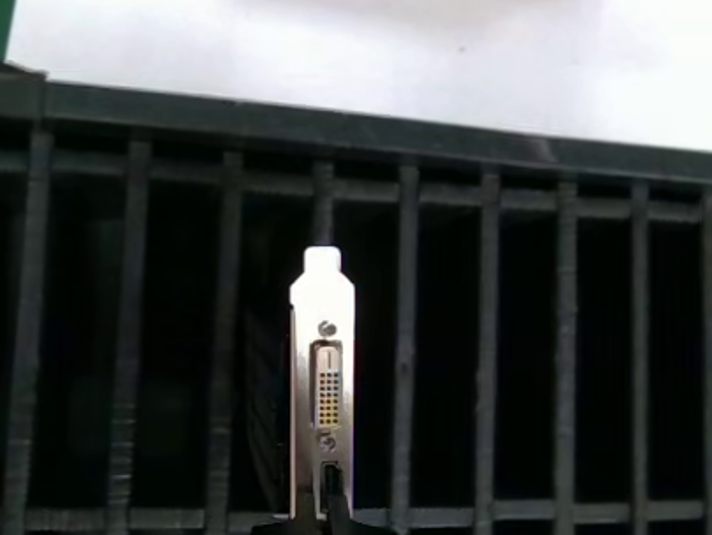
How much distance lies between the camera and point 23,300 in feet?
0.809

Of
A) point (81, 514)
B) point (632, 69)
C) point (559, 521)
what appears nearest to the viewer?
point (81, 514)

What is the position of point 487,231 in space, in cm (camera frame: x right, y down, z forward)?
(5.6, -1.6, 30.5)

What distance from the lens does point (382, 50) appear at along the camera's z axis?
1.426 ft

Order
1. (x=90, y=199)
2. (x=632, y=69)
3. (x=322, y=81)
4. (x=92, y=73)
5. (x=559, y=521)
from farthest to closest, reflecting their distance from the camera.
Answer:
(x=632, y=69) → (x=322, y=81) → (x=92, y=73) → (x=559, y=521) → (x=90, y=199)

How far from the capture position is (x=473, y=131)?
0.291 metres

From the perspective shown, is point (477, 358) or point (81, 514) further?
point (477, 358)

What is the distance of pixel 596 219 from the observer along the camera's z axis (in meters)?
0.330

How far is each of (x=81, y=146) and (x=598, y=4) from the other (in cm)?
38.1

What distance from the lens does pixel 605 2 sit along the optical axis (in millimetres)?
489

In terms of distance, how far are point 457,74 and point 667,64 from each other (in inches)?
6.36

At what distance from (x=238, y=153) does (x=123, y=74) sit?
6.19 inches

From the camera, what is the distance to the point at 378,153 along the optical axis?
0.277m

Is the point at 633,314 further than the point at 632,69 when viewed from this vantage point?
No

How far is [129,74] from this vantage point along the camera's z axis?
384 millimetres

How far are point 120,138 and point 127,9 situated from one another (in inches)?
6.74

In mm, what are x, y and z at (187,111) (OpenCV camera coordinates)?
(-63, -58, 251)

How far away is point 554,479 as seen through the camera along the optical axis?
324 mm

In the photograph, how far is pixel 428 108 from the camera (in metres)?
0.442

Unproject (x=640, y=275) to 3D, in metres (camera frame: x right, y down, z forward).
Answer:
(0.131, 0.004, 0.333)

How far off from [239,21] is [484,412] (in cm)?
26.4

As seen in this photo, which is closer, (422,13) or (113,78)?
(113,78)

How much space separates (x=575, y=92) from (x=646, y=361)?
214 millimetres
